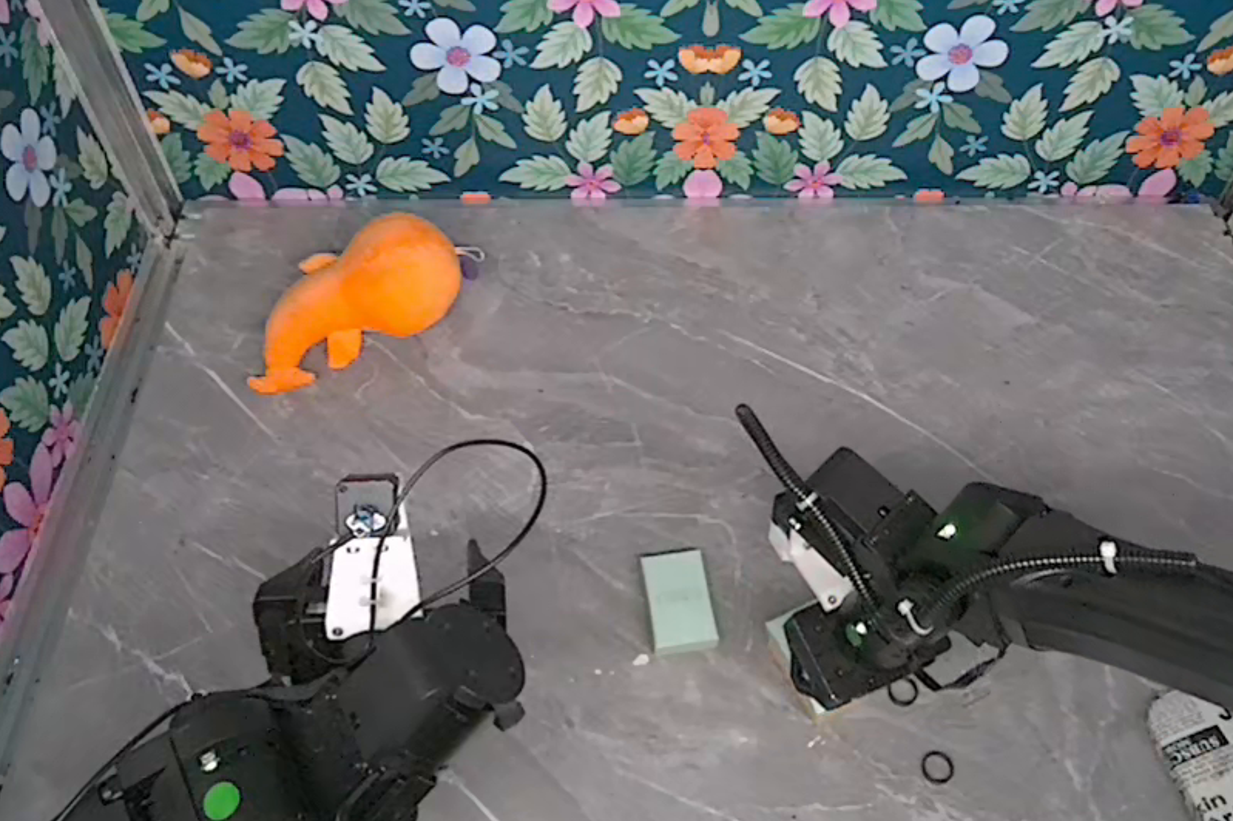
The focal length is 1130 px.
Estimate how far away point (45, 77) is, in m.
1.054
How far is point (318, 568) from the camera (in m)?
0.690
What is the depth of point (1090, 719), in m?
0.880
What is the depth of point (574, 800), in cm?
84.5
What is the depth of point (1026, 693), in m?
0.901
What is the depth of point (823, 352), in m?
1.108
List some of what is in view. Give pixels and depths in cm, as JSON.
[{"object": "left mint green box", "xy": [676, 591], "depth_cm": 92.0}, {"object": "orange plush toy", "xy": [397, 277], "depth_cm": 108.2}]
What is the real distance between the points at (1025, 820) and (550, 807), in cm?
35.2
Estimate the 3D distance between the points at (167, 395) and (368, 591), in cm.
58.1
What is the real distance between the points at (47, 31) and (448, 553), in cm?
61.2
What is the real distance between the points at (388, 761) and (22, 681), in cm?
56.8
